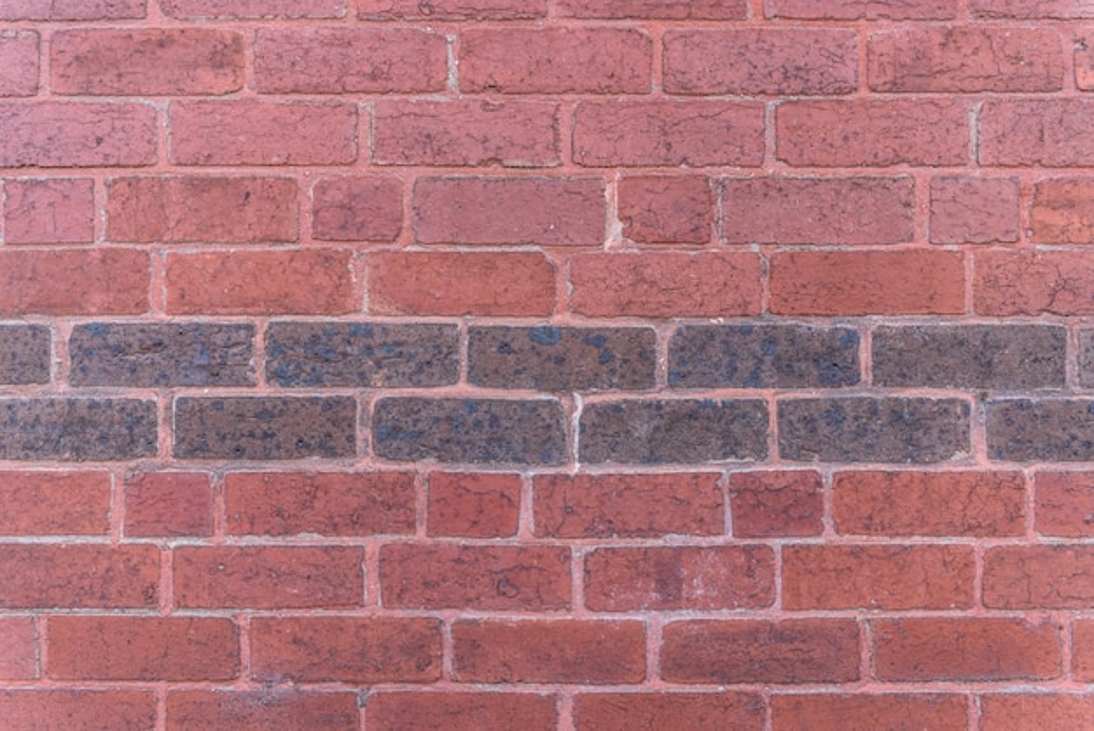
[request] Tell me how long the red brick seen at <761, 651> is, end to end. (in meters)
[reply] 0.224 metres.
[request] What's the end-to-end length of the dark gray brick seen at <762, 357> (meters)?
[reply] 0.213 metres.
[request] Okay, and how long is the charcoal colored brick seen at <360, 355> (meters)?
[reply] 0.219 metres.
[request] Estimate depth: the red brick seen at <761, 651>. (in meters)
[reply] 1.115 metres.
